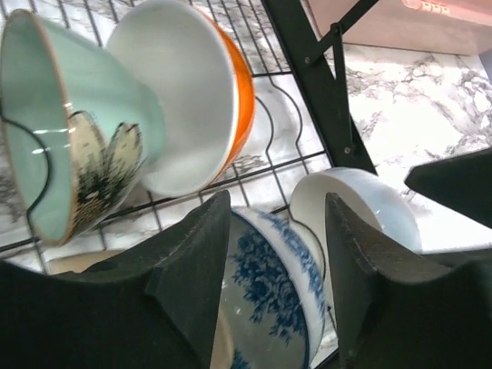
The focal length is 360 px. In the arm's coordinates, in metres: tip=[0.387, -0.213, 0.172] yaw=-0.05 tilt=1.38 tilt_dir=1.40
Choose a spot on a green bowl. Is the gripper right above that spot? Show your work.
Green bowl: pixel (97, 121)
Going straight down, the gripper lands at: (173, 260)
Gap right in the picture ≈ -0.073 m
Gap up in the picture ≈ 0.032 m
Picture right, in the arm's axes = (cos(yaw), sin(yaw)) = (cos(-0.05), sin(-0.05)) = (0.999, -0.050)
Picture up, in the arm's axes = (-sin(yaw), cos(yaw)) = (0.050, 0.999)
Move = gap right × picture right + gap up × picture up = -0.073 × (0.999, -0.050) + 0.032 × (0.050, 0.999) = (-0.071, 0.036) m
Goal = tip + move = (0.387, -0.213) + (-0.071, 0.036) = (0.316, -0.177) m
Length of the move = √((-0.071)² + 0.036²) = 0.080 m
Lined up (within 0.02 m)? 0.080 ≥ 0.02, so no
